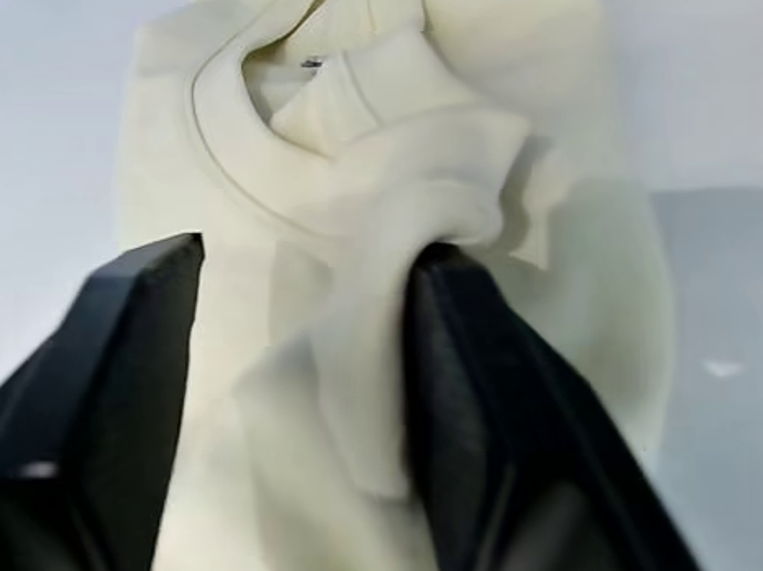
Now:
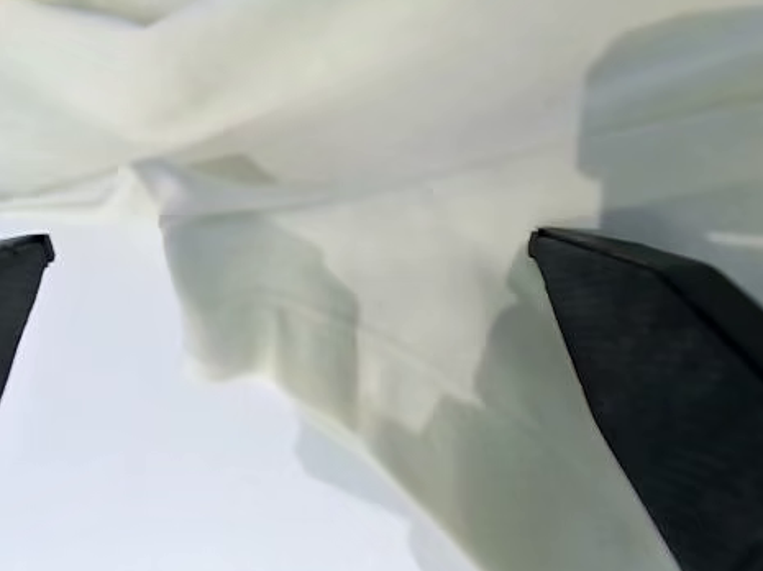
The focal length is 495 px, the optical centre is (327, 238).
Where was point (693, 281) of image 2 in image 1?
on the gripper
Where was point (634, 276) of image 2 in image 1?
on the gripper
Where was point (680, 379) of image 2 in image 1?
on the gripper
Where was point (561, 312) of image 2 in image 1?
on the gripper
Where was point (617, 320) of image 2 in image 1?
on the gripper
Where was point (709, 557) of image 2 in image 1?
on the gripper
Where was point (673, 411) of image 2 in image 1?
on the gripper
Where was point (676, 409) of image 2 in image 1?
on the gripper
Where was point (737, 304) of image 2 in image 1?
on the gripper
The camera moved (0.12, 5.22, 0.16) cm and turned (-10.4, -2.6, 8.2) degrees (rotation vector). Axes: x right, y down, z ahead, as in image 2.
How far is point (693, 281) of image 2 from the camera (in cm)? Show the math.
Match in image 1: it moves with the camera, so can't triangulate
Depth by eye ≈ 6.3 cm
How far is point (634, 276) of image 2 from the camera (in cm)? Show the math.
Match in image 1: it moves with the camera, so can't triangulate
Depth by eye ≈ 6.9 cm
